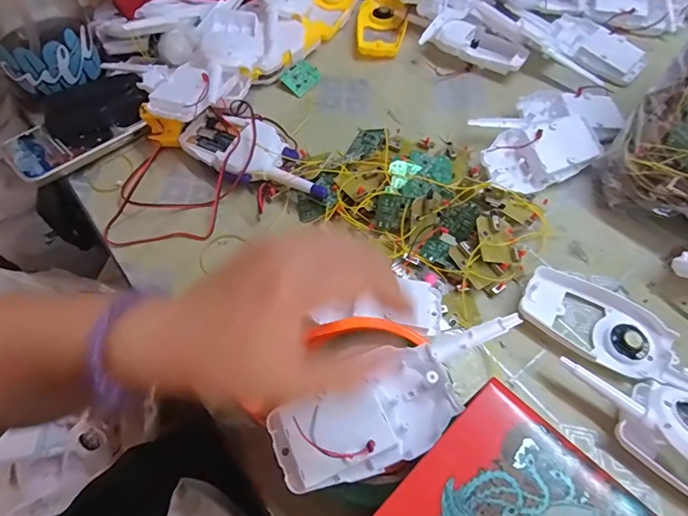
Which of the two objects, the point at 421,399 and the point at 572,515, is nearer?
the point at 572,515

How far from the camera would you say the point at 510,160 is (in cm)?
44.5

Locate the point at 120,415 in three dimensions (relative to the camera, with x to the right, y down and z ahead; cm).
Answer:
(-29.9, 21.0, 56.8)

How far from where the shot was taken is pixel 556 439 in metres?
0.237

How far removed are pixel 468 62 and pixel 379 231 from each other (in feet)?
0.807

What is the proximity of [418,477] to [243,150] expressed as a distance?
0.310m

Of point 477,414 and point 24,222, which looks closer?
point 477,414

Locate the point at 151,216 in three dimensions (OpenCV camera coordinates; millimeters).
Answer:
(-188, -40, 416)

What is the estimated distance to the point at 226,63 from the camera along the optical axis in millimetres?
434

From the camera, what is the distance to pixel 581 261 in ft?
1.307

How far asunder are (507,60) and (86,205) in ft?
1.554

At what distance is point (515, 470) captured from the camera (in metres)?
0.229

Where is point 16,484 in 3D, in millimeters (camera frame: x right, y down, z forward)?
(-445, 308, 569)

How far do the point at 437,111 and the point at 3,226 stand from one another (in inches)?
29.96

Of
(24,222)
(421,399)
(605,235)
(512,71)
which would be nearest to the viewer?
(421,399)

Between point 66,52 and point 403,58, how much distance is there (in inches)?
14.59

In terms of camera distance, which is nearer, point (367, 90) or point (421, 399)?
point (421, 399)

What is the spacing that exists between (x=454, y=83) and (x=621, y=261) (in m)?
0.255

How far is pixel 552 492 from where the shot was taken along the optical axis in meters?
0.223

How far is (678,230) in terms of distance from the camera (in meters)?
0.413

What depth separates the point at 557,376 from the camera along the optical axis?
0.349m

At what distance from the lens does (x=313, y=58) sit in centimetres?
52.7

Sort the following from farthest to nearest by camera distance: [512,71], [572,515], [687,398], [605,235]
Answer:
1. [512,71]
2. [605,235]
3. [687,398]
4. [572,515]
